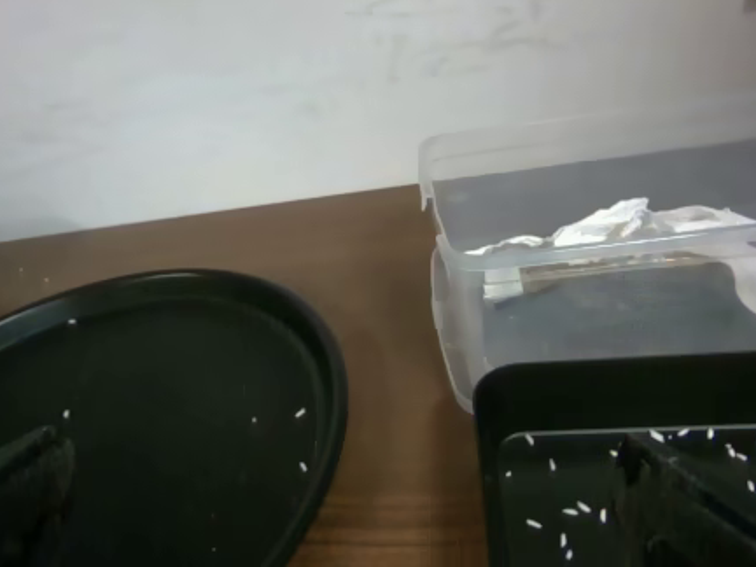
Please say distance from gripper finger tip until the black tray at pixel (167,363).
Approximately 0.341m.
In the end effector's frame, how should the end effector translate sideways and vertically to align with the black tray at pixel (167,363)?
Left 0.126m / down 0.172m.
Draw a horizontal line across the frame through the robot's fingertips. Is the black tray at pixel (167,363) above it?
Yes.
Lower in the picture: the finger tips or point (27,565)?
Point (27,565).
